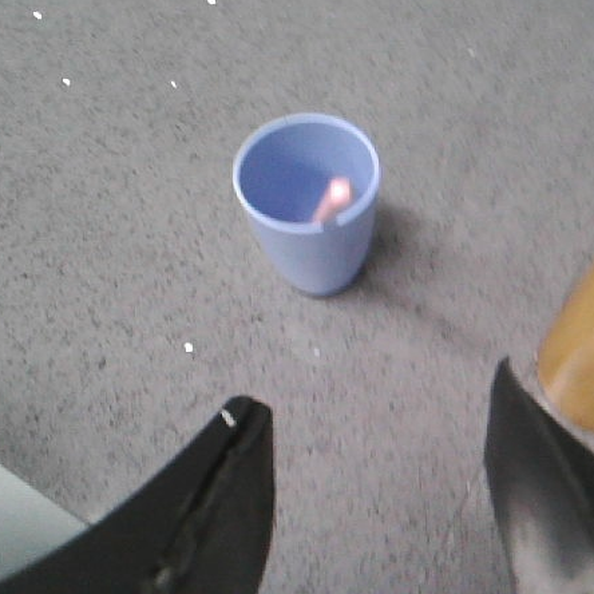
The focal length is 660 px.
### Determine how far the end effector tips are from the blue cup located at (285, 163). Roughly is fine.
Looks like 0.29 m.

